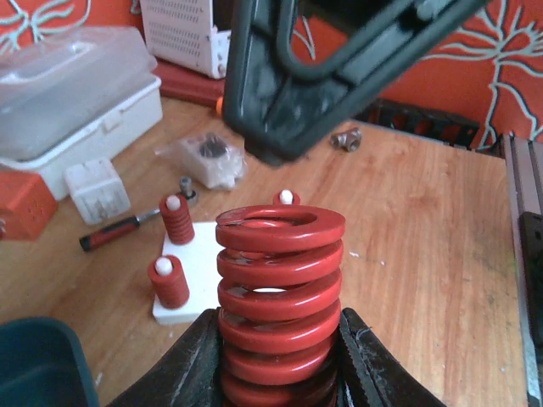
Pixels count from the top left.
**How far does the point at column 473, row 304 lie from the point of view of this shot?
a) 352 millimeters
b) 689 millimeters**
a) 352 millimeters

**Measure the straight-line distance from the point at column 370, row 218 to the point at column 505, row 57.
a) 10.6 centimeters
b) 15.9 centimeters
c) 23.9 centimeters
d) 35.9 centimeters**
d) 35.9 centimeters

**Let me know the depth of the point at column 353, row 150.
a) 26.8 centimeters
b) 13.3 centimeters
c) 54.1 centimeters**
c) 54.1 centimeters

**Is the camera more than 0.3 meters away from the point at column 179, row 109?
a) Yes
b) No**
a) Yes

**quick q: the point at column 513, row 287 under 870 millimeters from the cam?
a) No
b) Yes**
b) Yes

